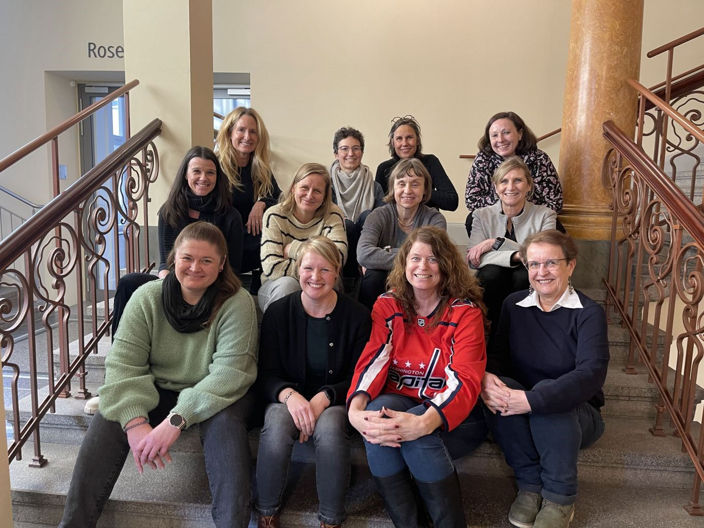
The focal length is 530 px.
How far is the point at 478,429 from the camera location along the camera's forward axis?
188 cm

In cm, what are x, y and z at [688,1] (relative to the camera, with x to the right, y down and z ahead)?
(319, -249, 507)

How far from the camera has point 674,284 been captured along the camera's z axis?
2004 mm

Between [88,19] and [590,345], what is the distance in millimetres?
5920

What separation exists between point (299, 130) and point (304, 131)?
55mm

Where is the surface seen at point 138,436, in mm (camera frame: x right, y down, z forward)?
(-684, 556, 1715)

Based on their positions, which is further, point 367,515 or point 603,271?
point 603,271

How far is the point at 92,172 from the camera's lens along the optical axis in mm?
2344

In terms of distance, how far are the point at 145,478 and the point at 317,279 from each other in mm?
956

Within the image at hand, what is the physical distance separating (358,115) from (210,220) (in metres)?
3.33

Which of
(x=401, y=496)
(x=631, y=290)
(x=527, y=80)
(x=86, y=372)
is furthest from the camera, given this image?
(x=527, y=80)

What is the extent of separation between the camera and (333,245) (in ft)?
6.57

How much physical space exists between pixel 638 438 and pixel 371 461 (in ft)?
3.61

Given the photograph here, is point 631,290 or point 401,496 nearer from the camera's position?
point 401,496

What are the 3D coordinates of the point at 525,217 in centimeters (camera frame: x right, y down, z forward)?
(82, -22, 253)

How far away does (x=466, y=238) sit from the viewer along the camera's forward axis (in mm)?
5184

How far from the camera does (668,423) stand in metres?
2.18

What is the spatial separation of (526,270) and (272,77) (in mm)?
4050

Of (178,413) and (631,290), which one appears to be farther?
(631,290)

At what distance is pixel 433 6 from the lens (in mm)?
5305

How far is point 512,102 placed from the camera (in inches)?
209

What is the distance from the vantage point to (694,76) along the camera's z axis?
3.49 metres

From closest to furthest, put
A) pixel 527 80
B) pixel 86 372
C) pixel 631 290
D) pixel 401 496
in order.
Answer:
pixel 401 496
pixel 86 372
pixel 631 290
pixel 527 80
